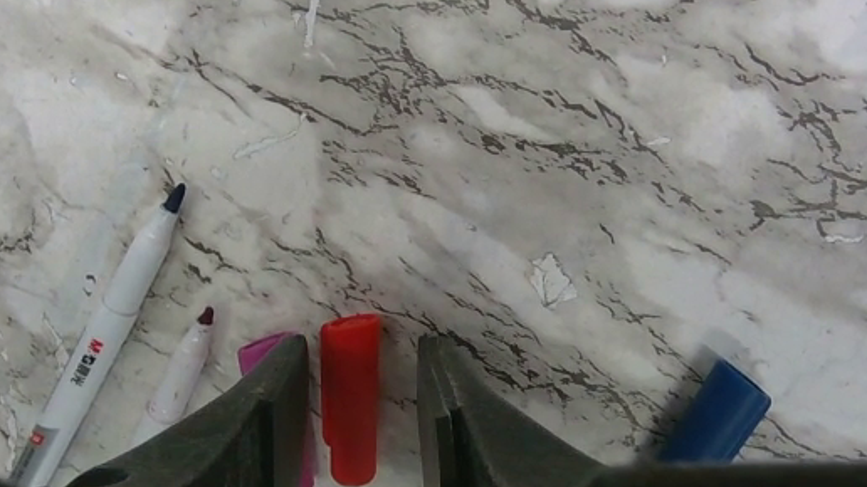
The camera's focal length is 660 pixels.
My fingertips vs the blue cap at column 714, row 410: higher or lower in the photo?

In the photo, the fingertips appear higher than the blue cap at column 714, row 410.

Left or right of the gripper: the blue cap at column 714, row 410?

For the blue cap at column 714, row 410, it's right.

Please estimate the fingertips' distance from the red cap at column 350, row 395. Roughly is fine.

Around 0.01 metres to the red cap at column 350, row 395.

